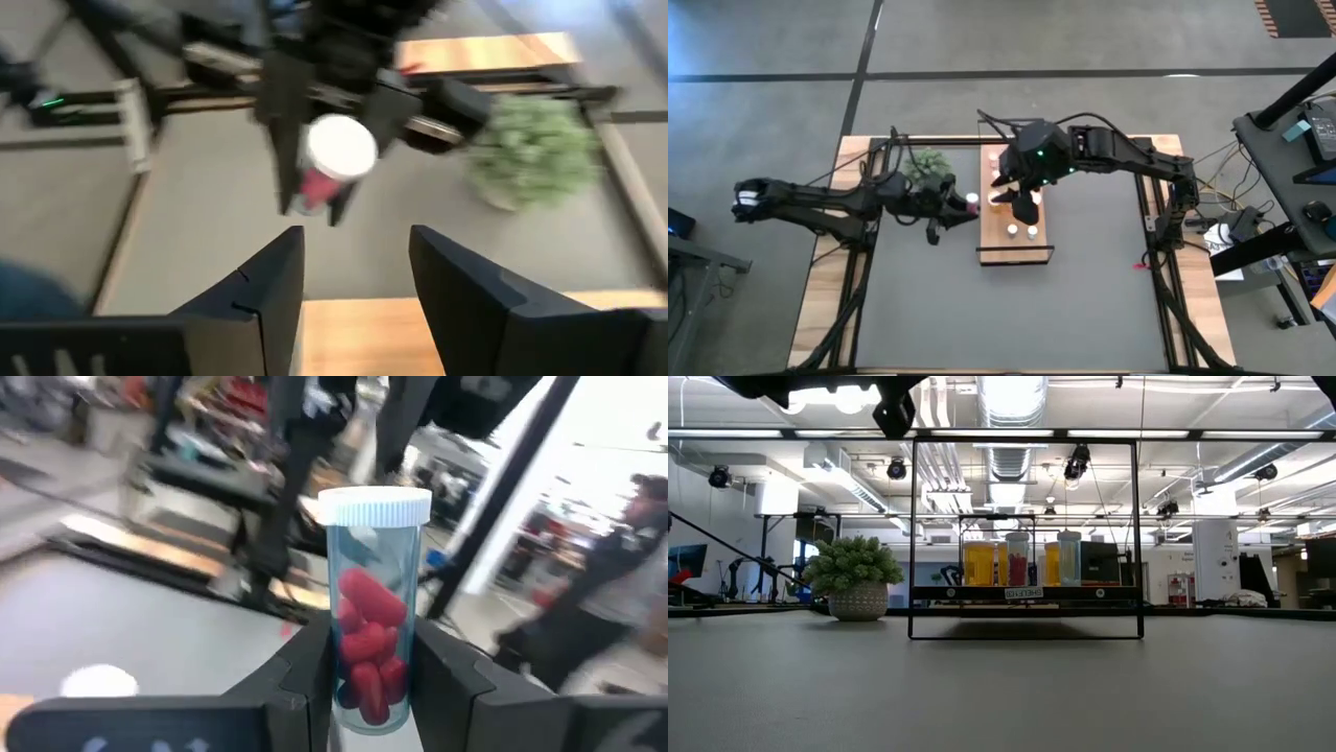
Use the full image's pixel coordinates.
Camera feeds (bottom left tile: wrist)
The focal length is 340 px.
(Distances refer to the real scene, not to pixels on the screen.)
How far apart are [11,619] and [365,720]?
50.2cm

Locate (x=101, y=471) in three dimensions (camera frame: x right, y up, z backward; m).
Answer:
(-2.179, 0.887, -3.095)

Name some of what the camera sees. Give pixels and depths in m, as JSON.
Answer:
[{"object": "red-pill bottle", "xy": [373, 611], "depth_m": 0.082}]

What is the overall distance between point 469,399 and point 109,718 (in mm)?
205

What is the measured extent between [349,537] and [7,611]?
525 millimetres

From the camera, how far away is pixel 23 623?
0.398m

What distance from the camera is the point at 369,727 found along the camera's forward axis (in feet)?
0.294

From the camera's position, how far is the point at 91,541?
613 mm

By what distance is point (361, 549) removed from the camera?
7.8 cm

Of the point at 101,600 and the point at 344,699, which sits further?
the point at 101,600

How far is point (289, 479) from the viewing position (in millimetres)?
540

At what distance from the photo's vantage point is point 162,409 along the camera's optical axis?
85.2cm

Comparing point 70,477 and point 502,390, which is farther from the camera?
point 70,477

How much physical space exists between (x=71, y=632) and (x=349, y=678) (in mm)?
469

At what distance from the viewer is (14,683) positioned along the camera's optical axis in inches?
12.98

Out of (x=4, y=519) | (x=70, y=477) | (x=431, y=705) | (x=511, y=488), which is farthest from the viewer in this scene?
(x=70, y=477)

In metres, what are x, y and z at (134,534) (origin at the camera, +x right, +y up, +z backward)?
(-0.416, 0.066, -0.688)

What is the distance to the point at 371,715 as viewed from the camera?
8.8 centimetres
